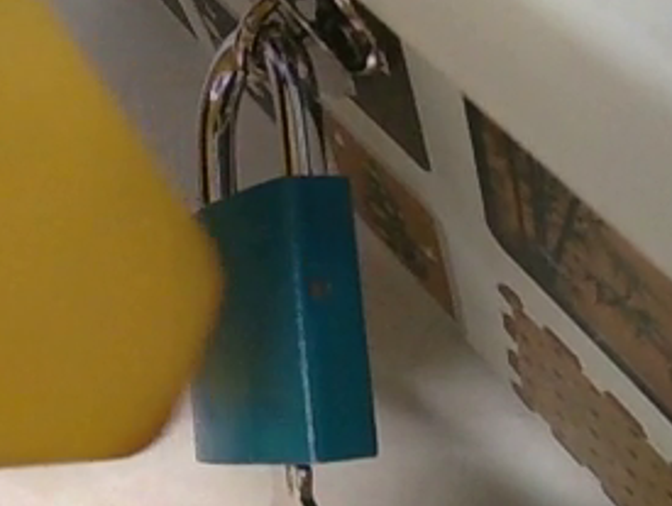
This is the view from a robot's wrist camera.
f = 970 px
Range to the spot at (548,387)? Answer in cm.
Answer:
10.3cm from the camera.
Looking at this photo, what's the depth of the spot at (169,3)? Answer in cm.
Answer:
It's roughly 16.5cm from the lens.
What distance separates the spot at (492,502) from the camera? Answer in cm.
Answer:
It's about 11.5cm away.
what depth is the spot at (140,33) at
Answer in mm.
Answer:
172mm or so.
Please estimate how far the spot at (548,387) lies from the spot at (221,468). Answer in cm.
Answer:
About 4.5cm, straight-line.
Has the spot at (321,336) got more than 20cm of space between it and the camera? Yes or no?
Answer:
no
